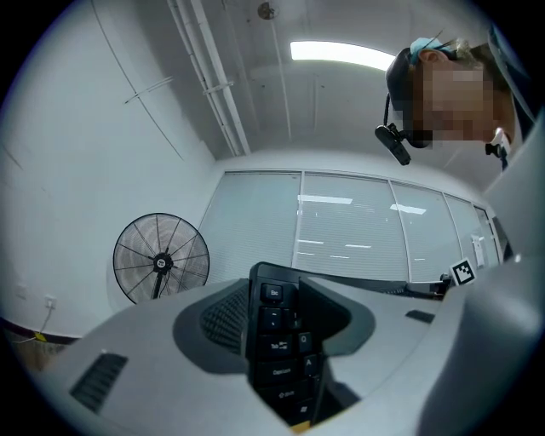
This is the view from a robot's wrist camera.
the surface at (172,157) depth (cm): 102.1
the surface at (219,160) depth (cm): 164.2
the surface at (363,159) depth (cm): 132.3
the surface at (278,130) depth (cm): 177.9
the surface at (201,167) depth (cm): 143.7
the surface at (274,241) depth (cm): 107.3
